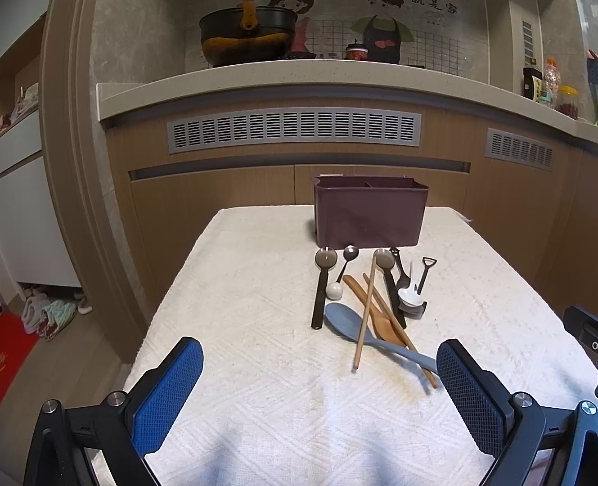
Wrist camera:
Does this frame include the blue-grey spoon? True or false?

True

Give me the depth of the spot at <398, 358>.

24.9cm

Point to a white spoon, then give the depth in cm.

<408, 296>, 31.6cm

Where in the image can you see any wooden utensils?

<374, 308>

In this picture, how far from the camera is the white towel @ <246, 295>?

35.3cm

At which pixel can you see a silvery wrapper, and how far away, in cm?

This photo doesn't show any silvery wrapper.

